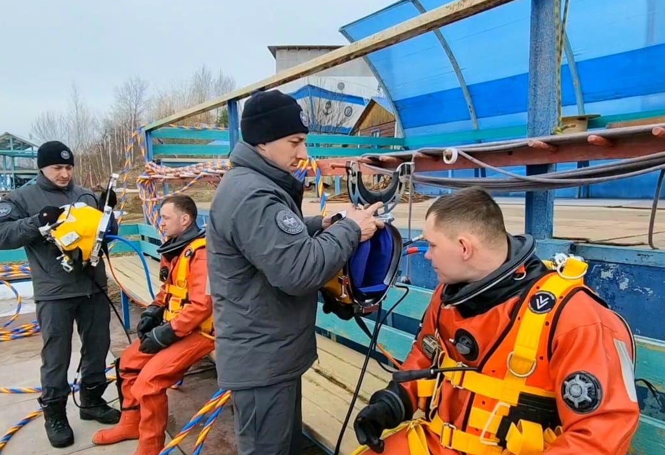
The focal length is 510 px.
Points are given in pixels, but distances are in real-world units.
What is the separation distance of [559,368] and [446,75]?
7.97m

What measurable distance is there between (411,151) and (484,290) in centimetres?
122

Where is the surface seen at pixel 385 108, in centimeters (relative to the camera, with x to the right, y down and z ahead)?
(215, -476, 2098)

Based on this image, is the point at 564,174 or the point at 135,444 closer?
the point at 564,174

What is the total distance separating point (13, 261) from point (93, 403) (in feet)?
12.4

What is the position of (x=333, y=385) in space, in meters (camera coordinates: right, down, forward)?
(0.01, 0.97, 3.08)

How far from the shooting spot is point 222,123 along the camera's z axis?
23393 mm

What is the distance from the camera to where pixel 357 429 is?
1706 millimetres

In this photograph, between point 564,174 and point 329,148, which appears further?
point 329,148

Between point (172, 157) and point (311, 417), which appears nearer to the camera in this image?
point (311, 417)

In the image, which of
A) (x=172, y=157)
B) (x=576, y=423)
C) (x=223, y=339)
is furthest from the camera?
(x=172, y=157)

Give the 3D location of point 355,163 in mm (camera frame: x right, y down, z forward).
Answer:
(118, -314, 2567)

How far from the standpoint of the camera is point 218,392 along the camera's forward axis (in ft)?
8.03

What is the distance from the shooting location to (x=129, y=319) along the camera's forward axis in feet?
20.3

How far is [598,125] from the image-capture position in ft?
18.8

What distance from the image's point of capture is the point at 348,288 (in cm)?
193

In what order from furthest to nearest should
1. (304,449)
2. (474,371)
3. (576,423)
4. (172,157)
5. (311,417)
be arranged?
(172,157)
(304,449)
(311,417)
(474,371)
(576,423)

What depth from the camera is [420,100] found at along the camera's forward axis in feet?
31.4

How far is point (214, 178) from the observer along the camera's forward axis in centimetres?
529

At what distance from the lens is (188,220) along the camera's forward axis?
10.9 ft

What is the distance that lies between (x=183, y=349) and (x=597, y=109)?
274 inches

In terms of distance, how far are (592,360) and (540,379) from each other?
0.58 ft

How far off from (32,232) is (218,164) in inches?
94.1
